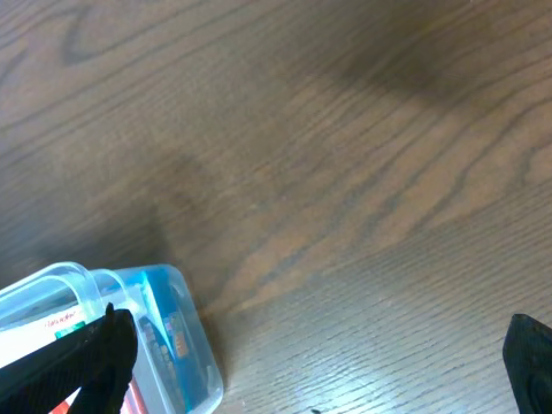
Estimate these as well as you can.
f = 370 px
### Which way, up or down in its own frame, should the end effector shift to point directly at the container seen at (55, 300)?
Down

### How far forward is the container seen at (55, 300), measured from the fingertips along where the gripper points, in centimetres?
About 10.4 cm

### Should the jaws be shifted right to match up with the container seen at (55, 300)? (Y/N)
N

